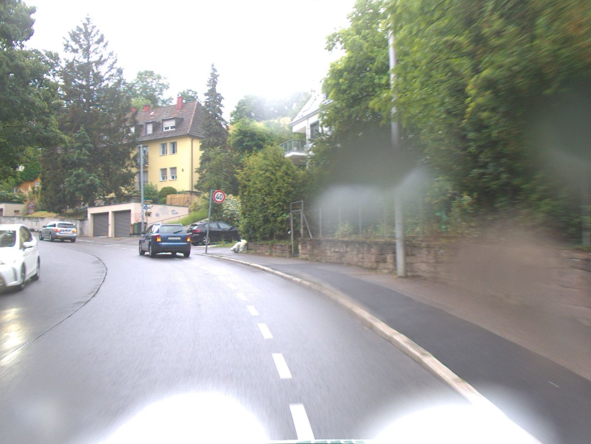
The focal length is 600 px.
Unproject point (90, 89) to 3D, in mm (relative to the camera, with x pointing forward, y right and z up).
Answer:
(62720, -21332, 13124)

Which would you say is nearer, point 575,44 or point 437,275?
point 575,44

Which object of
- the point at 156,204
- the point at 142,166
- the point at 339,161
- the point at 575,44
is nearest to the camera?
the point at 575,44

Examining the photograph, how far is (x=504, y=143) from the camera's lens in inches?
356

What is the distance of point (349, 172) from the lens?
83.6 feet

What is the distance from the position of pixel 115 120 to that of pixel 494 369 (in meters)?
66.5

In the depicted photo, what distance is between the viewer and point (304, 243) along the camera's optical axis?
22.7 metres

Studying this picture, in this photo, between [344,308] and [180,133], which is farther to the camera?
[180,133]

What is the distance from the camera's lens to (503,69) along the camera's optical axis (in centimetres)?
809

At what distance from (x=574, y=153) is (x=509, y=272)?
252cm

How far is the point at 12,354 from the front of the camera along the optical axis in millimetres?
7266

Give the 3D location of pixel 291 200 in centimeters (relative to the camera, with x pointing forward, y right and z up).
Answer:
(2476, -16, 86)

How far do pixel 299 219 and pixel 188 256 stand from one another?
5566 millimetres

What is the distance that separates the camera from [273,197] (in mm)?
25673

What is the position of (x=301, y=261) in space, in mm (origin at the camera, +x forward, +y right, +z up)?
(21180, 231, -1322)

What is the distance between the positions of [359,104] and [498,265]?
1570 cm

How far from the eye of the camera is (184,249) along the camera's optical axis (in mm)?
25455

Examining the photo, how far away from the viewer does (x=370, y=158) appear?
27.4m

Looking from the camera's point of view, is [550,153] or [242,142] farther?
[242,142]

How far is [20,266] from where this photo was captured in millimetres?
14439

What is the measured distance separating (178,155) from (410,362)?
63735mm

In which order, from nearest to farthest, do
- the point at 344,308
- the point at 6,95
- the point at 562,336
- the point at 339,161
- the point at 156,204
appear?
the point at 562,336 < the point at 344,308 < the point at 6,95 < the point at 339,161 < the point at 156,204

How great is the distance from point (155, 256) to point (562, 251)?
787 inches
